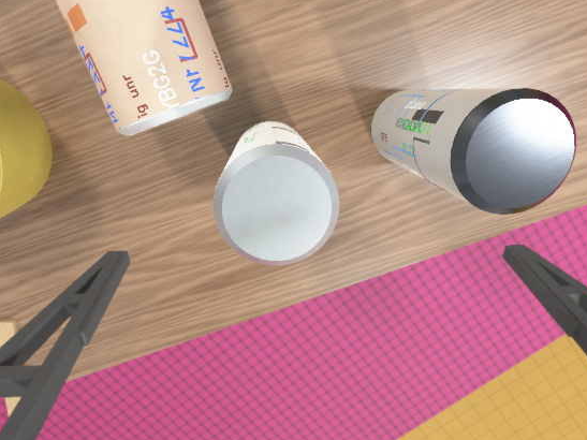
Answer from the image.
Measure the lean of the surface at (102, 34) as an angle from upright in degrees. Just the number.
70
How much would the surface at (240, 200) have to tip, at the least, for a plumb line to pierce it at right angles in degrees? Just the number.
0
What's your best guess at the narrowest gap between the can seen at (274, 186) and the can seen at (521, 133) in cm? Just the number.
4.8
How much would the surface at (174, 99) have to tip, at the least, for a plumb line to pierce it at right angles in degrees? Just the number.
15
